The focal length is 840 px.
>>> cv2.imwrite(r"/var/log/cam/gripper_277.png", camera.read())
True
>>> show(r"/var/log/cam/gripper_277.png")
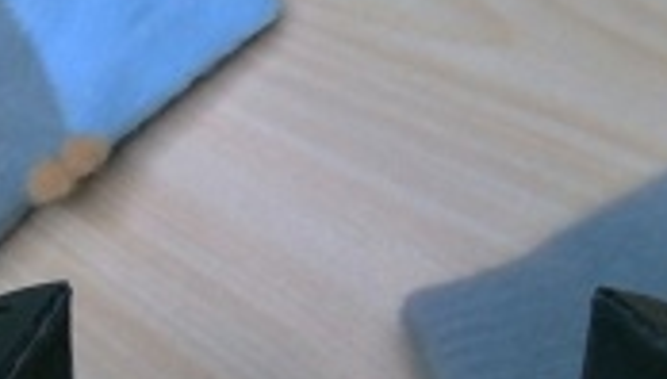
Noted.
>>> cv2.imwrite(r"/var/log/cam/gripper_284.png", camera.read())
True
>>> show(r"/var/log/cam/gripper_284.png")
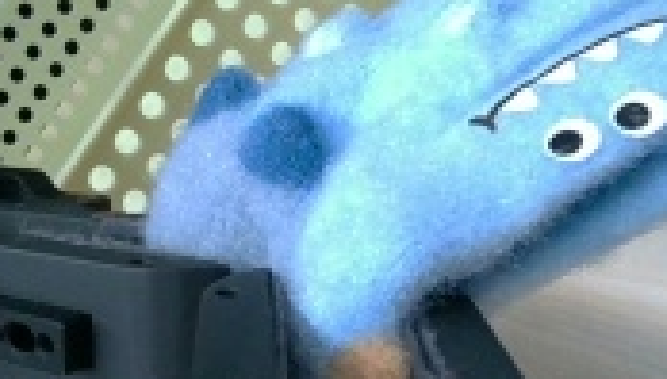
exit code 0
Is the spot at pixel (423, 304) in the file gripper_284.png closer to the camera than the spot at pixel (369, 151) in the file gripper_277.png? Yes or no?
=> yes
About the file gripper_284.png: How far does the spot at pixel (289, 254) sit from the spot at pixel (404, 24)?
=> approximately 3.5 centimetres
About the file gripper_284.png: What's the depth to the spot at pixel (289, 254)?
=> approximately 9.9 centimetres
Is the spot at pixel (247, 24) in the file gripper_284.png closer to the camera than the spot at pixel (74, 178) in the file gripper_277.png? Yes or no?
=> no
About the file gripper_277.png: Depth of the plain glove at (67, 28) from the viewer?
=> approximately 20.1 centimetres
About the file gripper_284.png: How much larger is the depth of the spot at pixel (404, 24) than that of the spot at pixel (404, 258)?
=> approximately 2.0 centimetres
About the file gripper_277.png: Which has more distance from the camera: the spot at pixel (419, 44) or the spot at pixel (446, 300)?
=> the spot at pixel (419, 44)
